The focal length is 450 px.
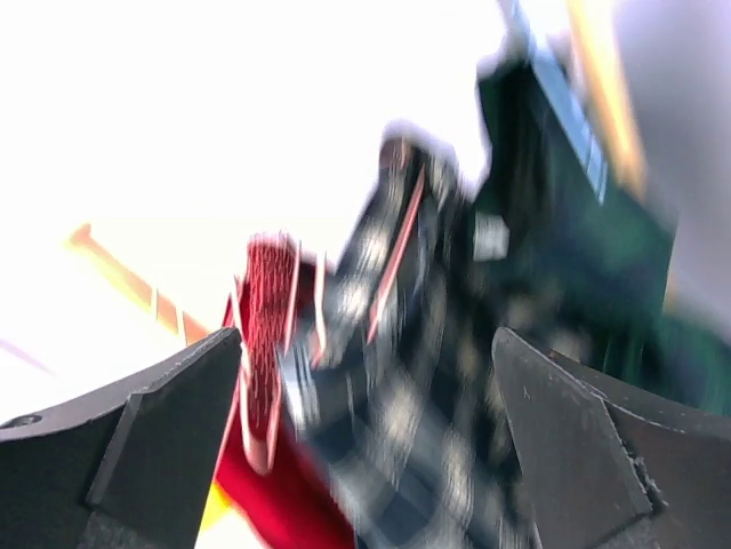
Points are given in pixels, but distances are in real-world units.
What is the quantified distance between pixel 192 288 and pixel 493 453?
72.8 centimetres

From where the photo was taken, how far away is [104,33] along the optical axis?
26.86 inches

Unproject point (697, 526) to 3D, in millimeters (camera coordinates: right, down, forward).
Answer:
(45, 34, 61)

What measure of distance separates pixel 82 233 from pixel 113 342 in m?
0.643

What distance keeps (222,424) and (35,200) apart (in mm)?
908

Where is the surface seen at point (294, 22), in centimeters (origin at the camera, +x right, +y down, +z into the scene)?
(-12.1, -41.0, 70.8)

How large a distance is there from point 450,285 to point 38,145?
74.1 cm

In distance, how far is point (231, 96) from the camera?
757mm

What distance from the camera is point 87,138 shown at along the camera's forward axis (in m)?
0.764

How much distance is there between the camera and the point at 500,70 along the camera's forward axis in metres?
0.442

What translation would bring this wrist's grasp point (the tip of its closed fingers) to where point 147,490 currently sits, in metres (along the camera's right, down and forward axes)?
(-0.042, 0.022, -0.061)

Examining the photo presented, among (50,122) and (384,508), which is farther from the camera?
(50,122)

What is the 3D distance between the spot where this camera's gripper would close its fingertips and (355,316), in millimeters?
275

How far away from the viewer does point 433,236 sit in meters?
0.509

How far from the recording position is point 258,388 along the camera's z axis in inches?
19.44

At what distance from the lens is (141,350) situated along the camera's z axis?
1043mm

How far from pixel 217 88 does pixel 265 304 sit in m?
0.408

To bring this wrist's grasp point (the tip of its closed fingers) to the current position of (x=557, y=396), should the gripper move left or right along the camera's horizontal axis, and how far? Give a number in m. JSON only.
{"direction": "right", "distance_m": 0.044}

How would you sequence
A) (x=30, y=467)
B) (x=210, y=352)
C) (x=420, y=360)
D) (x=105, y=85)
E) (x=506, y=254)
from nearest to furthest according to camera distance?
1. (x=30, y=467)
2. (x=210, y=352)
3. (x=420, y=360)
4. (x=506, y=254)
5. (x=105, y=85)

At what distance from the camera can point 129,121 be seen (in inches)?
29.86

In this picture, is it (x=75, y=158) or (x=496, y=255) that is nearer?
(x=496, y=255)

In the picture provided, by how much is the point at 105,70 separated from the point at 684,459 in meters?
0.877

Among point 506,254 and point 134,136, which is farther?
point 134,136

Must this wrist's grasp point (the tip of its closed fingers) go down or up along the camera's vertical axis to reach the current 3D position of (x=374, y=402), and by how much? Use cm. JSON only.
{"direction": "down", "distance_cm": 8.1}

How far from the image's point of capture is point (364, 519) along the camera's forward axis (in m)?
0.314

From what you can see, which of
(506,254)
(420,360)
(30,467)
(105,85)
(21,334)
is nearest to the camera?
(30,467)

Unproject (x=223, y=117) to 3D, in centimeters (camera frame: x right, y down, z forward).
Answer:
(-25.5, -28.2, 77.4)
